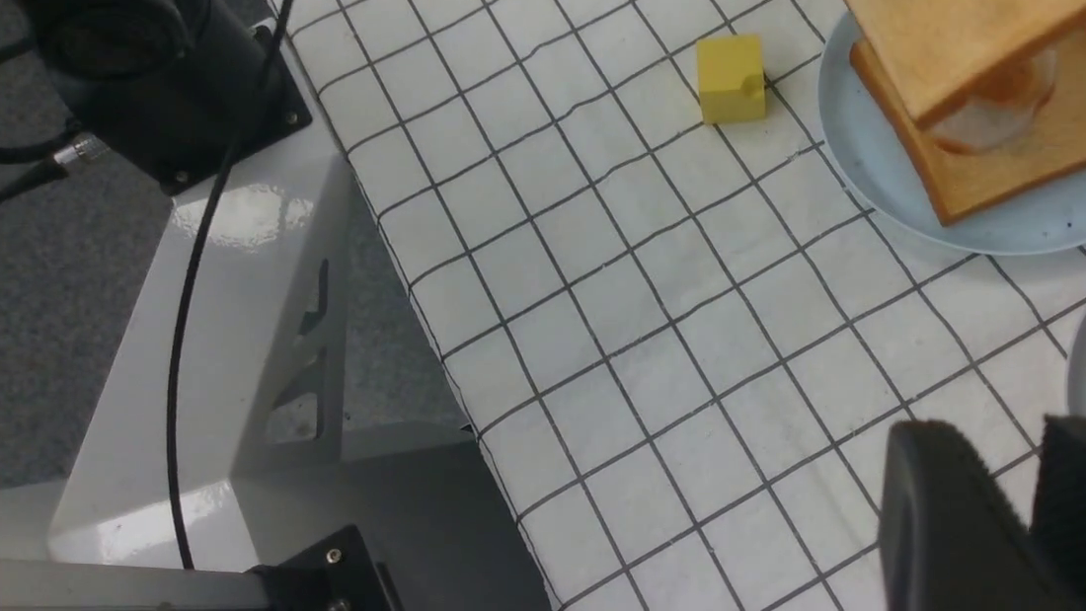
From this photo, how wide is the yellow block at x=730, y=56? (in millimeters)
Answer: 35 millimeters, roughly.
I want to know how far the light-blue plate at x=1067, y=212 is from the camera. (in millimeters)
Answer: I'd estimate 464 millimeters.
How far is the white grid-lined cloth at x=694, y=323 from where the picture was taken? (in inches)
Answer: Maybe 18.6 inches.
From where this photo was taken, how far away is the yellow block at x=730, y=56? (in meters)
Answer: 0.487 meters or so.
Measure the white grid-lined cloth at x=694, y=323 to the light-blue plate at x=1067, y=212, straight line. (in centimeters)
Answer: It's about 20.0 centimeters.
